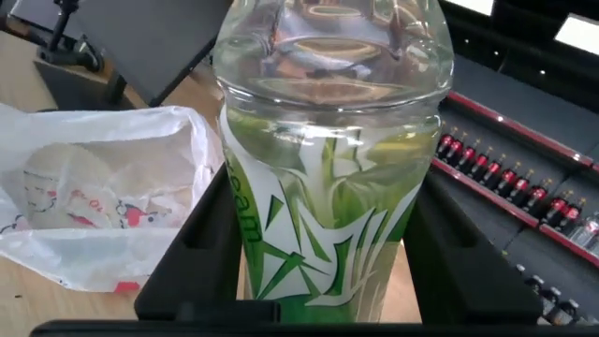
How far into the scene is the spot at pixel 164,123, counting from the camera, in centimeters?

I'd say 44.6 cm.

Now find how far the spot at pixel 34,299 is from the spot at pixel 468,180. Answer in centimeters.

It comes to 184.0 cm.

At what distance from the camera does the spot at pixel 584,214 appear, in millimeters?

Roughly 1492 mm from the viewpoint.

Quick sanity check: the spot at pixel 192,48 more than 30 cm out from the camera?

yes

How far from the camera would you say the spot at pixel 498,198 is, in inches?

The spot at pixel 498,198 sits about 63.4 in away.

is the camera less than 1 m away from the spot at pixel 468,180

no

